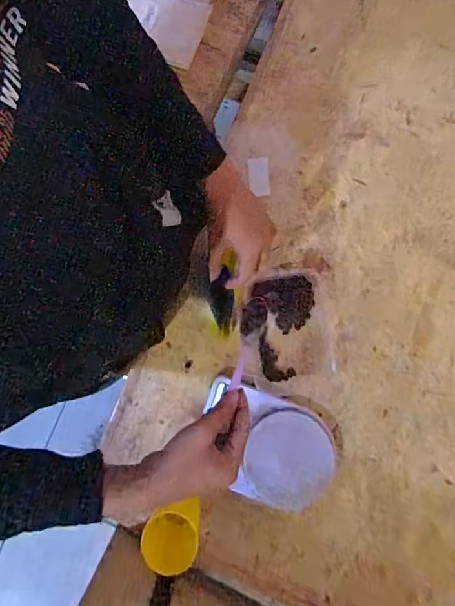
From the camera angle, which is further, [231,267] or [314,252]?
[314,252]

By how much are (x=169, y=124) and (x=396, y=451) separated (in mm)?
581

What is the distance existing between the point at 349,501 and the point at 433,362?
0.776 feet

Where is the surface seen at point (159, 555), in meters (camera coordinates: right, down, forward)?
(-0.083, 0.293, 0.630)

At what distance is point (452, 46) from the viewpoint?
64.3cm

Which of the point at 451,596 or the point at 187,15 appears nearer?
the point at 187,15

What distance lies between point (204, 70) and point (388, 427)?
634 mm

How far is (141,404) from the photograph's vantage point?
28.23 inches

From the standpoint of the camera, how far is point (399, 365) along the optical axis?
27.23 inches

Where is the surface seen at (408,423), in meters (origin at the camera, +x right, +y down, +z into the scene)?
(0.271, 0.165, 0.706)

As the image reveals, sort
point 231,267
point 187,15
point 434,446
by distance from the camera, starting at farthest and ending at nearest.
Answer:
point 434,446 → point 187,15 → point 231,267

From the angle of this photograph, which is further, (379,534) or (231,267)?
(379,534)

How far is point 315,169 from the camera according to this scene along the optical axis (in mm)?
670

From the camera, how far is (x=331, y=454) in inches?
26.64

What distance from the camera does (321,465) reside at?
0.68 metres

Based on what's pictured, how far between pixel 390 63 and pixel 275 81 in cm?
20.0

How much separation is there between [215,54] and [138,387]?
55.6 cm

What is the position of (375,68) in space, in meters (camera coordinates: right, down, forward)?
(0.254, -0.397, 0.650)

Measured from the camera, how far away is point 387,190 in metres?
0.67

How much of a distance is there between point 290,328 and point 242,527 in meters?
0.29

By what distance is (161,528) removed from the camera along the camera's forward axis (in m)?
0.64

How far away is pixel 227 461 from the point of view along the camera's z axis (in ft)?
1.60

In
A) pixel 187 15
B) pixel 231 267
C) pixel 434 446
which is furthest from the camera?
pixel 434 446
